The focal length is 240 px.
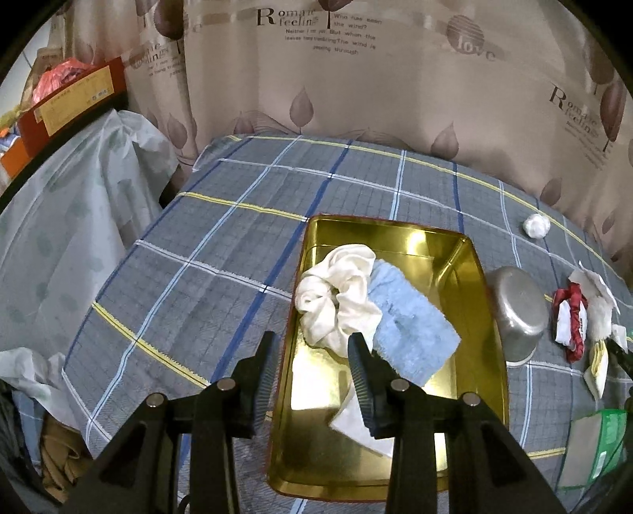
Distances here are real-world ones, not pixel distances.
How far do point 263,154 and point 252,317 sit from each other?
315mm

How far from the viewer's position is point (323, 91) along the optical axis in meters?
0.360

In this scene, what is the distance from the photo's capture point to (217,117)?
40.5 centimetres

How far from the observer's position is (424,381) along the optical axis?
15.8 cm

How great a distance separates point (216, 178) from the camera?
0.356 metres

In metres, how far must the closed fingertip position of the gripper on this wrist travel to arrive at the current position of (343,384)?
0.081

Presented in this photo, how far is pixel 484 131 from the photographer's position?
29.6 centimetres

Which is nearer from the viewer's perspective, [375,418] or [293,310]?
[375,418]

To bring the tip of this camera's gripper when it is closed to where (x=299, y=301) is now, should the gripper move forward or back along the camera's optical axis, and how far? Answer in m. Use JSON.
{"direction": "forward", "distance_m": 0.045}

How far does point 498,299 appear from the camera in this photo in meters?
0.188

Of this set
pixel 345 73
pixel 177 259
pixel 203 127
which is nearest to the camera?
pixel 177 259

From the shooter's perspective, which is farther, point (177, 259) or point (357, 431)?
point (177, 259)

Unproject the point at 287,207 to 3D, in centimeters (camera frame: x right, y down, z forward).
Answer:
(-3.2, -8.5, 30.9)

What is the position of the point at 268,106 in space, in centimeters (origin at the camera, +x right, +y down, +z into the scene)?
(-9.3, -35.0, 42.1)

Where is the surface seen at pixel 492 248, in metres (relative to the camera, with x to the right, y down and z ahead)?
(0.254, -0.033, 0.272)

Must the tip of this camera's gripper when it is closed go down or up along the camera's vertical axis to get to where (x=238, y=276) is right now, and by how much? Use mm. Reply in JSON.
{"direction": "up", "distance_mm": 31}

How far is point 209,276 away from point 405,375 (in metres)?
0.212

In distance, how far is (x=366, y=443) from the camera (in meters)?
0.139

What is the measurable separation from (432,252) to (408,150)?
10.23 inches

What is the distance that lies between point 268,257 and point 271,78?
15.12 inches

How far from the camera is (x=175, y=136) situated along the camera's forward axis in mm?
408

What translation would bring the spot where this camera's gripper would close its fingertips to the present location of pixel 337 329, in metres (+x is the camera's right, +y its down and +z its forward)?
(0.019, 0.007, 0.045)

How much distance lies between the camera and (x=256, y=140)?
0.437 meters

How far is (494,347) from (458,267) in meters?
0.106

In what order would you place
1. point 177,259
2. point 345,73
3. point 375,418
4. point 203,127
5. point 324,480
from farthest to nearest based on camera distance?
point 203,127, point 345,73, point 177,259, point 324,480, point 375,418

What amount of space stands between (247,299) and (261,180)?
20.8 centimetres

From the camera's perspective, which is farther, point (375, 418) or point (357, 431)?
point (357, 431)
